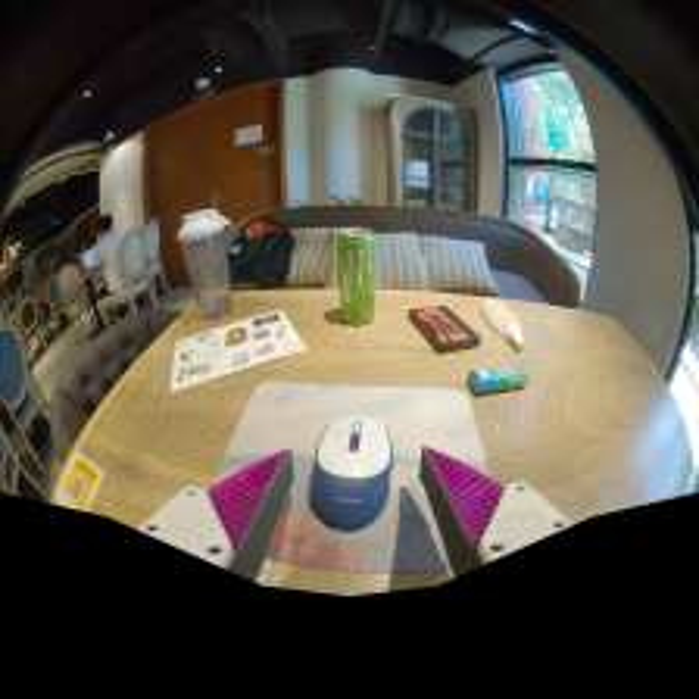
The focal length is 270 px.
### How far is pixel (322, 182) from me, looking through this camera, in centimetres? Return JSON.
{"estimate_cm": 239.5}

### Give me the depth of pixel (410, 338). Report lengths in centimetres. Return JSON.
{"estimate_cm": 42.1}

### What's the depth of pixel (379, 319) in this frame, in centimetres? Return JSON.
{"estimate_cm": 47.3}

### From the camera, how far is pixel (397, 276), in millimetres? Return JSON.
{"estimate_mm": 1140}

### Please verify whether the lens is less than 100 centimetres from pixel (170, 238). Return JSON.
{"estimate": false}

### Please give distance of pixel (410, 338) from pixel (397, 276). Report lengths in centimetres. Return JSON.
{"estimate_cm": 78.7}

